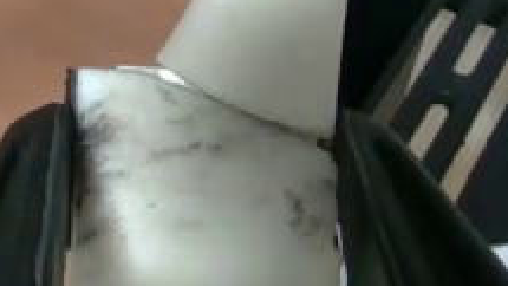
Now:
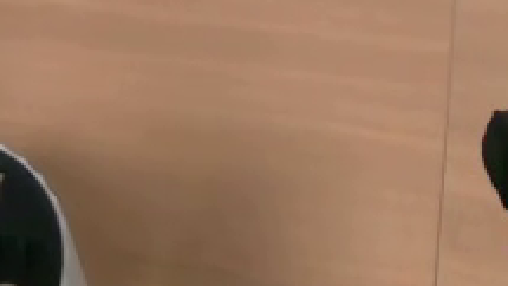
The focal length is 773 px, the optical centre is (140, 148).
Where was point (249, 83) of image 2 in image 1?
out of view
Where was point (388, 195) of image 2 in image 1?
out of view
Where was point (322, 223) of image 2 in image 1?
out of view
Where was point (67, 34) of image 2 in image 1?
out of view
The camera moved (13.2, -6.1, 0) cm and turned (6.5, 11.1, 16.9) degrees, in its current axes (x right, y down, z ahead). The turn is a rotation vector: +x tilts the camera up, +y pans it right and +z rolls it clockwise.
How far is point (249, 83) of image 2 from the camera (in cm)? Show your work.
In image 1: out of view, so can't triangulate
Depth: about 59.9 cm
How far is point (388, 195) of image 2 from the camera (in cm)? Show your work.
In image 1: out of view, so can't triangulate
Depth: about 51.3 cm
